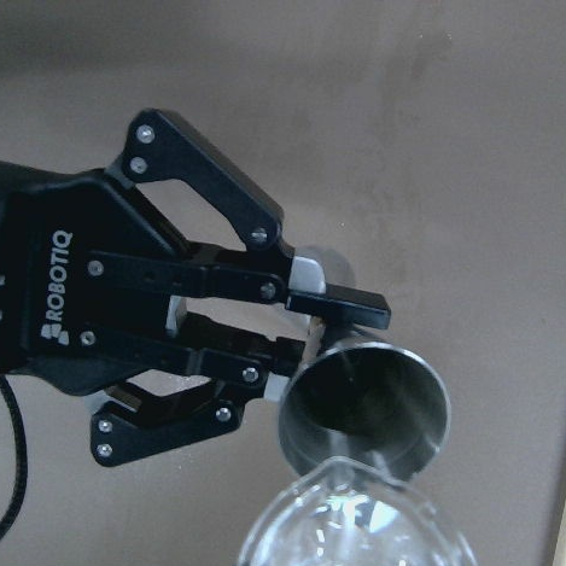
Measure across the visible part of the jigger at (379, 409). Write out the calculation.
Real span ≈ 4.6 cm
Opposite edges: (278, 404), (449, 413)
Span in pixels = √((449 − 278)² + (413 − 404)²) = 171 px
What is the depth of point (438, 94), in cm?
36.9
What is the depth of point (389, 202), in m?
0.379
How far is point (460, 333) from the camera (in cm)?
37.7
